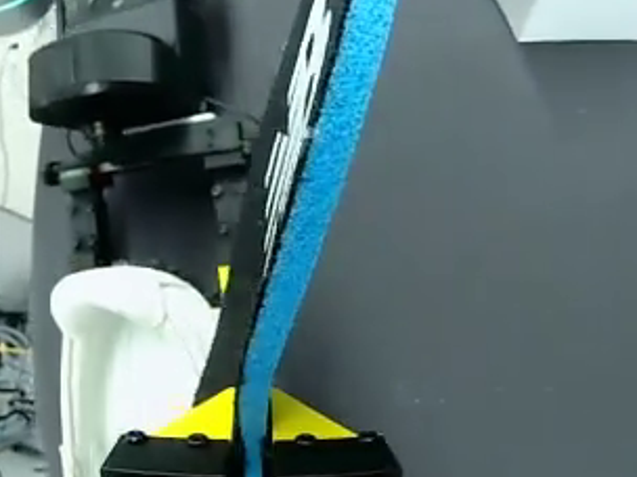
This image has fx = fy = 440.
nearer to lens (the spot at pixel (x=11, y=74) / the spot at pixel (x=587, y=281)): the spot at pixel (x=587, y=281)
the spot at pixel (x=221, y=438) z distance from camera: 0.09 metres
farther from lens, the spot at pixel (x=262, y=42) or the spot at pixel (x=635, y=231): the spot at pixel (x=262, y=42)
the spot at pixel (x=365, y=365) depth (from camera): 0.25 metres
